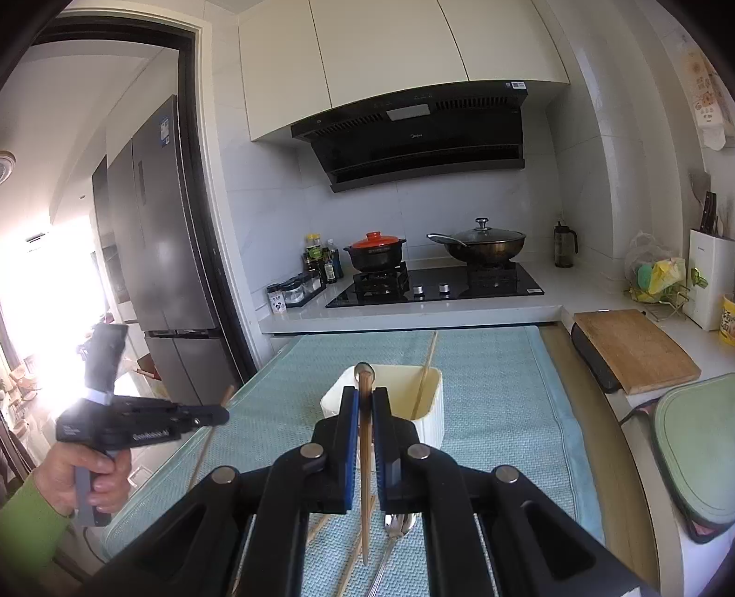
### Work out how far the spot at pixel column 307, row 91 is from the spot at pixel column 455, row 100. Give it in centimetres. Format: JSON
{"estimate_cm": 54.2}

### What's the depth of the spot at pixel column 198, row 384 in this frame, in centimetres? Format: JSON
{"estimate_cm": 123.8}

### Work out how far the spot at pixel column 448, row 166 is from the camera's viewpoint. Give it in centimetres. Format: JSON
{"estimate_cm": 108.5}

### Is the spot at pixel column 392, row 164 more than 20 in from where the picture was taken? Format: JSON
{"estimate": true}

